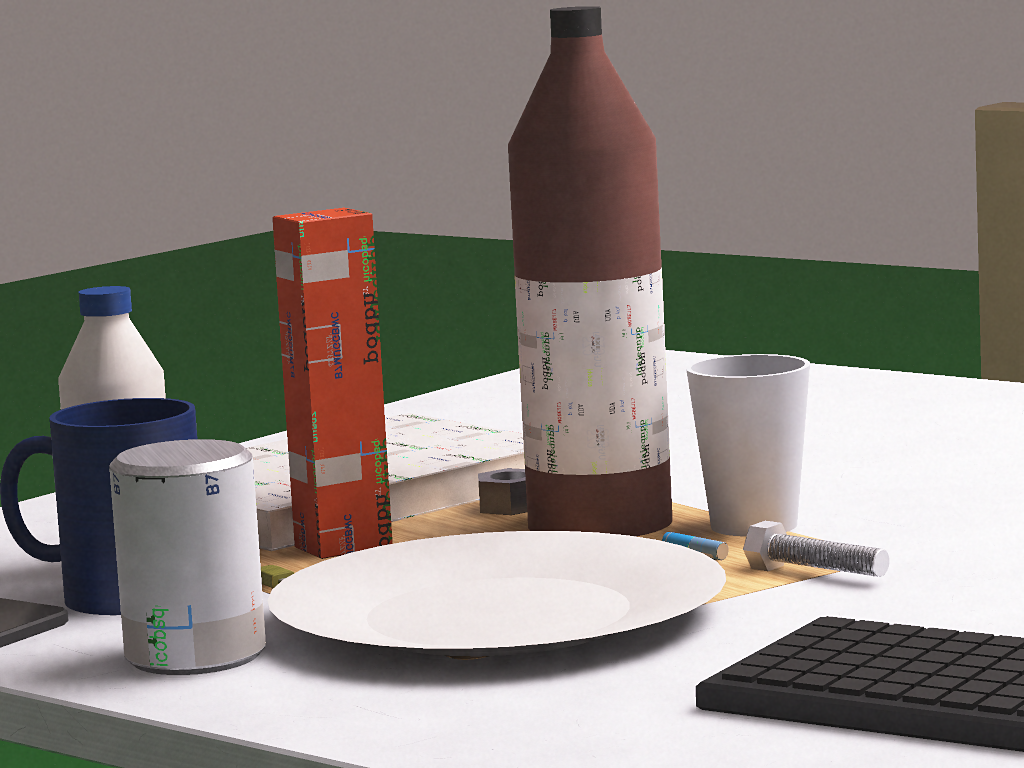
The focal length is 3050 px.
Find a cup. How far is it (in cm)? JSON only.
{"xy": [750, 437], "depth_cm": 178.0}
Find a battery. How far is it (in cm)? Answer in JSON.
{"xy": [699, 544], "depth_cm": 175.1}
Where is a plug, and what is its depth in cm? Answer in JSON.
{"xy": [274, 575], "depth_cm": 173.3}
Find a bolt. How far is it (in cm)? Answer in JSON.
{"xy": [783, 549], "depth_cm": 170.5}
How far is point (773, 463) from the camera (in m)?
1.787
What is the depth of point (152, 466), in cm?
155.2
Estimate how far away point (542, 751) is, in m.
1.412
